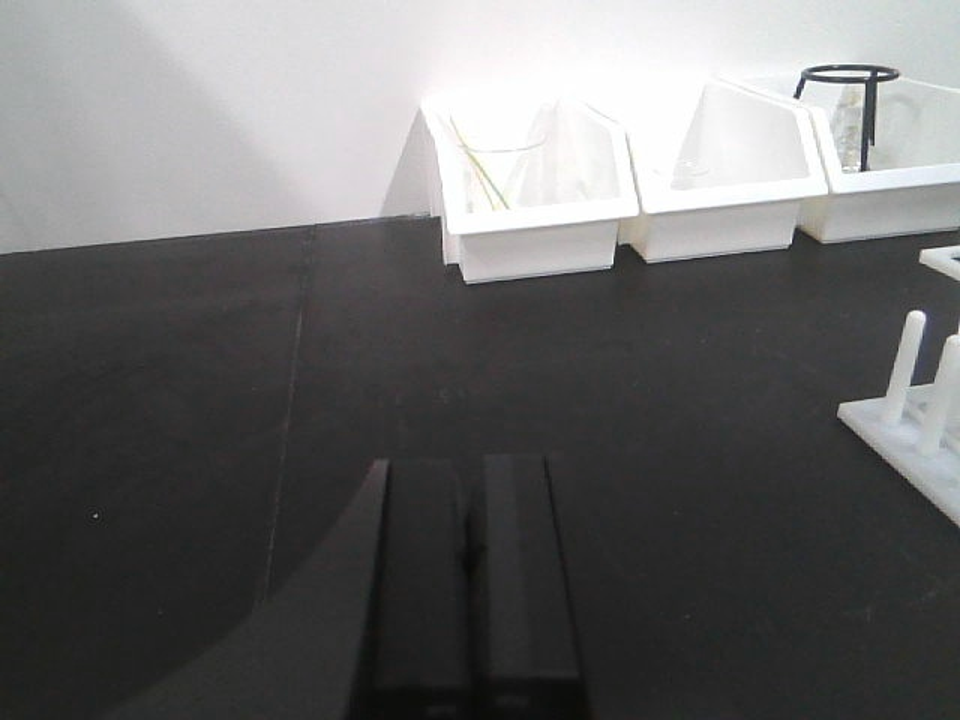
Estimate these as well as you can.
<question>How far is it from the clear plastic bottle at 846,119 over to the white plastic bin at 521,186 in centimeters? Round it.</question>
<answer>Just about 31cm.</answer>
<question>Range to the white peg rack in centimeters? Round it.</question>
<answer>Looks like 40cm.</answer>
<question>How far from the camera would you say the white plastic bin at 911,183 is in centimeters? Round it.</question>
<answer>It's about 61cm away.</answer>
